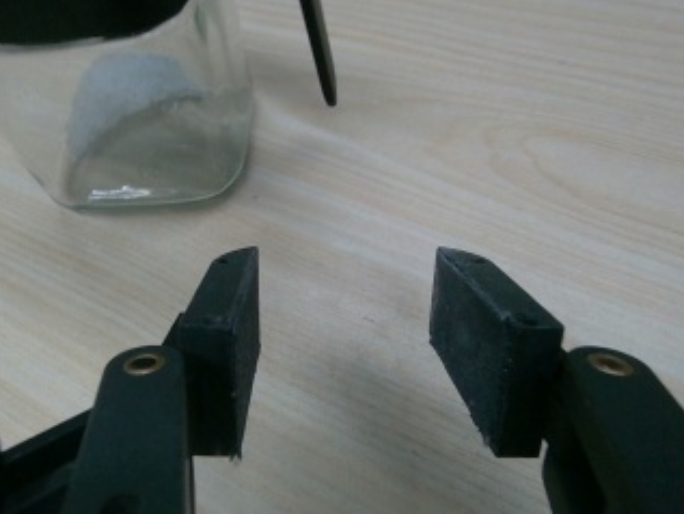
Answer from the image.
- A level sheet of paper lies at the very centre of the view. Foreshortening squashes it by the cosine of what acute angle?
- 32 degrees.
